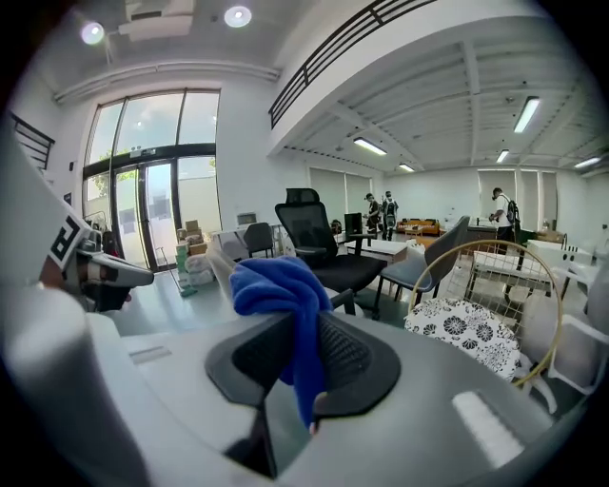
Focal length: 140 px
camera depth of the surface at (345,149)	3.48 meters
the blue cloth at pixel (284,290) to the surface at (266,213) straight line	3.38 meters
camera-to-blue cloth at pixel (284,290) distance	0.10 meters
point-to-point distance the surface at (332,210)–the surface at (349,157)	1.78 meters
less depth (the surface at (205,318) vs the surface at (349,157))	the surface at (205,318)
